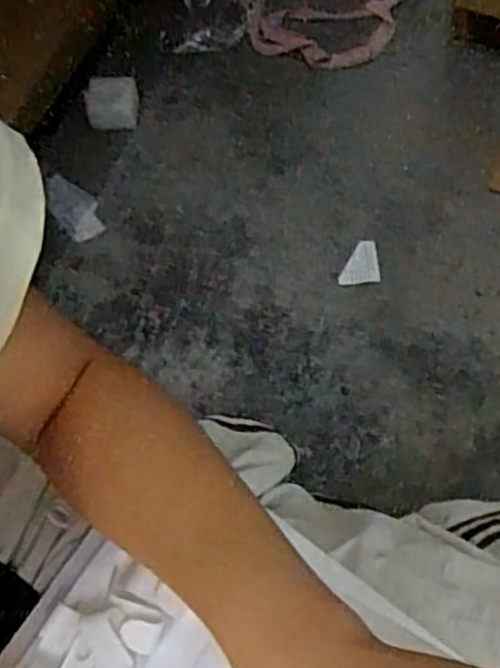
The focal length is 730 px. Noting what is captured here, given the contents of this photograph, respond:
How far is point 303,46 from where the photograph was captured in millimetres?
1109

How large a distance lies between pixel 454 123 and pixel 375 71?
0.14 meters

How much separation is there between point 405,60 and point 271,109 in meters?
0.21

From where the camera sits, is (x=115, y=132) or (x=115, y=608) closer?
(x=115, y=608)

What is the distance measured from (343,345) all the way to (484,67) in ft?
1.52

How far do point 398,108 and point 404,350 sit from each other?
1.422ft

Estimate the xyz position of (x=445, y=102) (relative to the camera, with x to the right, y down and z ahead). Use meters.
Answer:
(0.293, -0.344, 1.078)

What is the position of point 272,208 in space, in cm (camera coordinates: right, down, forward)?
(3.5, -16.8, 100.5)

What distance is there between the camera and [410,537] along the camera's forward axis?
416 millimetres

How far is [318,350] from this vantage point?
2.953 feet

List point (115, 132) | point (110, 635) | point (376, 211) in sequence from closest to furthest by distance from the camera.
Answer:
point (110, 635)
point (376, 211)
point (115, 132)

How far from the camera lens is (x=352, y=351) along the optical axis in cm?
89.2

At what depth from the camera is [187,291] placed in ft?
3.12

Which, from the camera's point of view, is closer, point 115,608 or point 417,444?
point 115,608

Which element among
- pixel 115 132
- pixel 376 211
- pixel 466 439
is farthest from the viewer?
pixel 115 132

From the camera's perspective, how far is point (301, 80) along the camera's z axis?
3.766 ft

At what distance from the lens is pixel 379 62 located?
1086mm

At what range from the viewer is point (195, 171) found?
1054 millimetres

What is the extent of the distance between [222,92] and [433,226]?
38.6 cm

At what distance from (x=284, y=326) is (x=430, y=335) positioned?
182mm

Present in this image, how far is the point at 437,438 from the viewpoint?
0.83m

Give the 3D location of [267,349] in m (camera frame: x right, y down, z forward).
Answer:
(0.024, 0.019, 0.907)

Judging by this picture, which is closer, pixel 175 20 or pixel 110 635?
pixel 110 635
